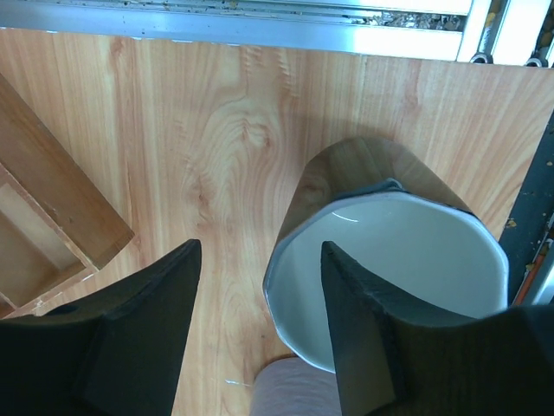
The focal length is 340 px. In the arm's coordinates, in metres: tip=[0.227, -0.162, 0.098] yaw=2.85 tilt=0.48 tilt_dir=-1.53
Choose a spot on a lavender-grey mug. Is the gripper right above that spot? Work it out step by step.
Lavender-grey mug: pixel (294, 391)
Going straight down, the gripper lands at: (285, 184)
Error right in the picture ~ 0.015 m
Error up in the picture ~ -0.158 m
Picture right, in the arm's axes = (cos(yaw), sin(yaw)) = (cos(2.85), sin(2.85)) = (-0.958, 0.287)
Picture up, in the arm's axes = (-sin(yaw), cos(yaw)) = (-0.287, -0.958)
Move = error right * picture right + error up * picture up = 0.015 * (-0.958, 0.287) + (-0.158) * (-0.287, -0.958) = (0.031, 0.156) m
New position = tip + move = (0.227, -0.162) + (0.031, 0.156) = (0.258, -0.006) m
Distance to move = sqrt(0.031**2 + 0.156**2) = 0.159 m
Lined up (within 0.02 m)? 0.159 >= 0.02, so no
